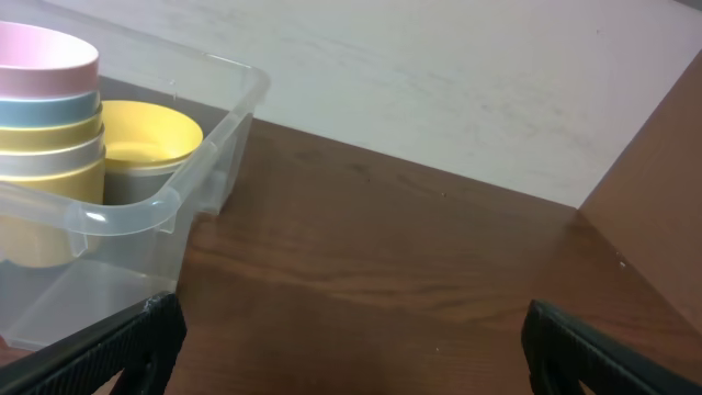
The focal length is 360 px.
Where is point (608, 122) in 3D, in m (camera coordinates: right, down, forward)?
(0.451, -0.128, 0.610)

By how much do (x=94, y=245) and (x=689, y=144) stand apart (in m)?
0.75

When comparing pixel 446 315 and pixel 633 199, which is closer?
pixel 446 315

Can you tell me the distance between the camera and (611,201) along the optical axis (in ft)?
2.10

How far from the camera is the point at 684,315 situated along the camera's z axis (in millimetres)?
482

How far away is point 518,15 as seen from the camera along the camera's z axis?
0.52m

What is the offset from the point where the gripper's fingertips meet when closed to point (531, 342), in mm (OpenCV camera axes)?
(48, 3, -4)

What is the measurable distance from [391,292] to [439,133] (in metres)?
0.35

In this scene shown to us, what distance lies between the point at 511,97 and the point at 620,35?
17.6 cm

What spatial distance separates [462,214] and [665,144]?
0.37 meters

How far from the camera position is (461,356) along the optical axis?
1.012 ft

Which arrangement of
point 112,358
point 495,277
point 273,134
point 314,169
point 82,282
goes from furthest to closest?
point 273,134 > point 314,169 > point 495,277 > point 82,282 > point 112,358

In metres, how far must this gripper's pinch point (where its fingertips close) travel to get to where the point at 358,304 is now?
0.24

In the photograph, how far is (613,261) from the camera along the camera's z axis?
21.73 inches

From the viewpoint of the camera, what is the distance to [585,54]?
55.1 cm

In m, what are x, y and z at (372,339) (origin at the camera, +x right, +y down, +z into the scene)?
(0.021, 0.120, 0.296)

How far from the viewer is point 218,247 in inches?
12.97

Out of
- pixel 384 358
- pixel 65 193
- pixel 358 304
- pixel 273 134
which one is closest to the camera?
pixel 65 193

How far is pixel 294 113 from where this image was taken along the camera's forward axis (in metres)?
0.59

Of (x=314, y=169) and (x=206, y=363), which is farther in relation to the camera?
(x=314, y=169)

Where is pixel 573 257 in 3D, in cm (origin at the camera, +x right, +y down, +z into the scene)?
(33.4, 9.1, 52.4)

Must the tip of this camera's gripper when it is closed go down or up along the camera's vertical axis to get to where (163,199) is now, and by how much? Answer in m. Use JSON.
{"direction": "up", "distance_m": 0.033}

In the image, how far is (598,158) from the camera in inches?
25.44

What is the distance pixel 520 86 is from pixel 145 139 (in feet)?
1.79

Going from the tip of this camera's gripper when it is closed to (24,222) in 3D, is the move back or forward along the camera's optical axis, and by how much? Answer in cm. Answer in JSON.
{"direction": "forward", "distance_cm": 6.2}

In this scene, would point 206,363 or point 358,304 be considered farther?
point 358,304

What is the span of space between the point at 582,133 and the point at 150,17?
2.366ft
